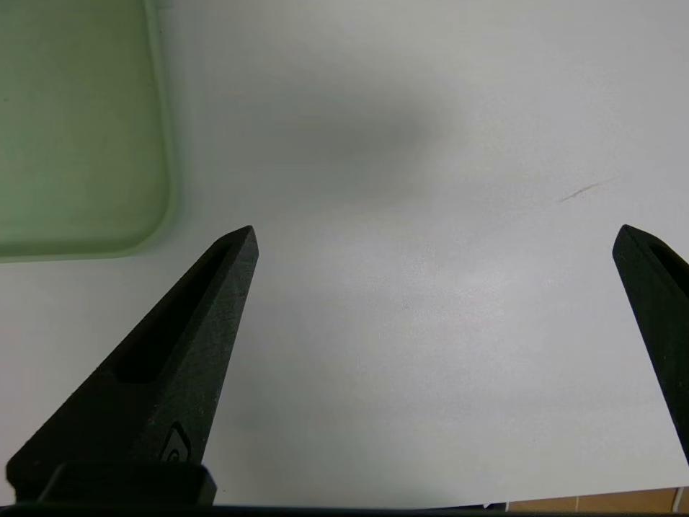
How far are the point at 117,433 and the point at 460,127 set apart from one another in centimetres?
20.2

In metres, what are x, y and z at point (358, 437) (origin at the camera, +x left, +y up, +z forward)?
(-0.008, -0.101, 0.265)

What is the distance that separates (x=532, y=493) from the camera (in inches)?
10.69

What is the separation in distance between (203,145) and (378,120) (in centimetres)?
8.4

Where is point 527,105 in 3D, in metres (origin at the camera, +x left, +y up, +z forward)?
(-0.090, 0.075, 0.221)

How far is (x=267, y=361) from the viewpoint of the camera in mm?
256

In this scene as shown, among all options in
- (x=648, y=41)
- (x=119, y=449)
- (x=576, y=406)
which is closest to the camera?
(x=119, y=449)

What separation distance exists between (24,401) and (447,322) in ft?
0.748

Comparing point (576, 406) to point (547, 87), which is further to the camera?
point (576, 406)

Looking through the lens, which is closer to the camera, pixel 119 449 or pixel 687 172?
pixel 119 449

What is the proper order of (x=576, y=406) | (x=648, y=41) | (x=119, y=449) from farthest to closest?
(x=576, y=406) > (x=648, y=41) > (x=119, y=449)

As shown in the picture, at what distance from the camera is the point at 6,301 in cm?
25.1

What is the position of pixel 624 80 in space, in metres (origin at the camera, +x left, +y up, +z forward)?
(-0.138, 0.088, 0.217)

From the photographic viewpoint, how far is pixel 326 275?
24.4cm

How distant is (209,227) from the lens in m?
0.239

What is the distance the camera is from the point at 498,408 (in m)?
0.259

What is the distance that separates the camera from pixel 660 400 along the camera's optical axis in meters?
0.255

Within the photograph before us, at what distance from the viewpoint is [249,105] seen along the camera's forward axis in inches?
8.89

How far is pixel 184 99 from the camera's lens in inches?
8.91

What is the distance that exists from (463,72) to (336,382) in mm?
173

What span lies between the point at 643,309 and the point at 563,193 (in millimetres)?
147

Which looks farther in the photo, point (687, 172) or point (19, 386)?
point (19, 386)

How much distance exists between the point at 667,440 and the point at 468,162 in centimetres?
20.8
